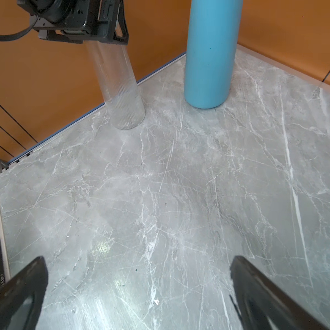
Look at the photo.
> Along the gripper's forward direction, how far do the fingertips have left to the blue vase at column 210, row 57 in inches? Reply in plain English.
Approx. 12.0 inches.
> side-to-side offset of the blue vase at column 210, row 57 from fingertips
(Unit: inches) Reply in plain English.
I'd say 5.1 inches to the right.
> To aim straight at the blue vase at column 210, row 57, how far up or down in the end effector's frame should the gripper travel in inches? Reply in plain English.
Go 3.6 inches up.
